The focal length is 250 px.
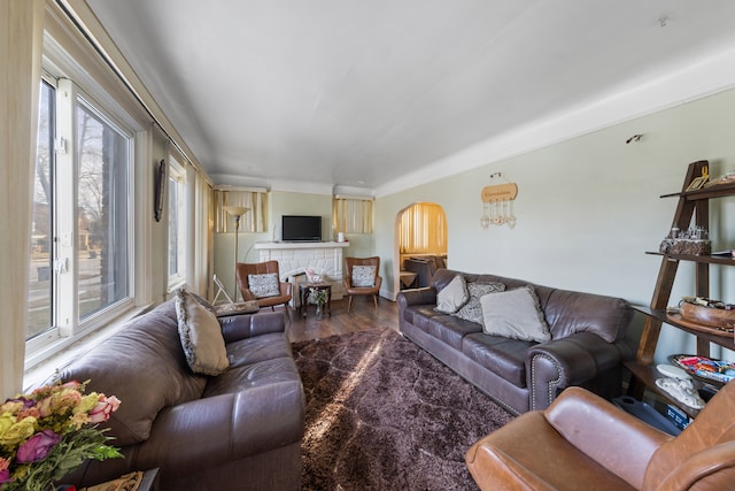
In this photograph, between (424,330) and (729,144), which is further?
(424,330)

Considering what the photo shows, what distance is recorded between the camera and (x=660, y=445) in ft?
3.01

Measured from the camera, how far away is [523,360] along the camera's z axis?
5.74ft

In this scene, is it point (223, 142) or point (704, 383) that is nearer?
point (704, 383)

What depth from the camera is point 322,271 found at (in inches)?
200

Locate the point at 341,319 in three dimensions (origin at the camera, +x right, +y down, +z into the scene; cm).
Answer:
(-41, 116, 393)

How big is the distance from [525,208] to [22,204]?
343 cm

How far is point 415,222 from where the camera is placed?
642 cm

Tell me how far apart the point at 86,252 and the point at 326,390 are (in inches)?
72.8

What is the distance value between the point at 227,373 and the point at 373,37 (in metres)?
2.25

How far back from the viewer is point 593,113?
7.05ft

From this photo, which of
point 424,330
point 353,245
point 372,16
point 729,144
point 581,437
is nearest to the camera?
point 581,437

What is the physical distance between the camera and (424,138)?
2.95m

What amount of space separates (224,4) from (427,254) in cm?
575

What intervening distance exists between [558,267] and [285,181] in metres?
4.56

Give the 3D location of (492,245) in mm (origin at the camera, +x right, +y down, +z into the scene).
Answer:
(1538, 0, 3084)

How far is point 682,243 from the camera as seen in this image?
1537mm

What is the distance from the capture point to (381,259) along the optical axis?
552cm

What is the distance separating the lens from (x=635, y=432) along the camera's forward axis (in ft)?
3.22

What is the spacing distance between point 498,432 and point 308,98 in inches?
99.1

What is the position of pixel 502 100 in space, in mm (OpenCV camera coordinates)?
(1137, -1220, 2105)

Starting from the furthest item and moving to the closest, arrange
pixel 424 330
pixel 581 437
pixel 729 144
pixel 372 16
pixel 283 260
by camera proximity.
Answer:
pixel 283 260 > pixel 424 330 > pixel 729 144 > pixel 372 16 > pixel 581 437

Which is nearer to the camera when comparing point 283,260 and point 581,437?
point 581,437
